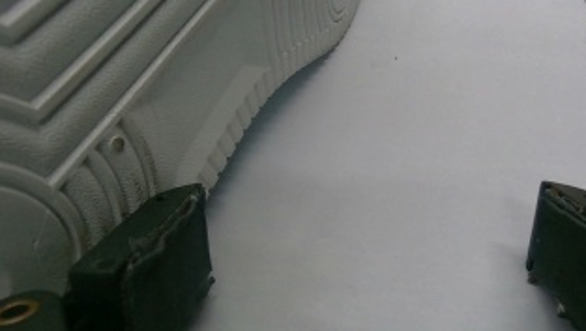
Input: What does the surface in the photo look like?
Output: Plain, smooth and whitish
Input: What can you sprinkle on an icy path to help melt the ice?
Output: Salt
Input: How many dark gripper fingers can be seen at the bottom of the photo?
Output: Two
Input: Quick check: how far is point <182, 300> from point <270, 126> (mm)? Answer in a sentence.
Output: The vector from point <182, 300> to point <270, 126> has a length of 80 mm.
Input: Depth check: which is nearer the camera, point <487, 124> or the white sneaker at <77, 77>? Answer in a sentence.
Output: Between point <487, 124> and the white sneaker at <77, 77>, the lens is nearest to the white sneaker at <77, 77>.
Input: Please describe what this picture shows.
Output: A grey, ridged object that looks like the sole of a shoe rests on a plain pale surface, with dark gripper fingers in the foreground.
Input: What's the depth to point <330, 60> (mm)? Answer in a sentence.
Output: Point <330, 60> sits 168 mm from the camera.
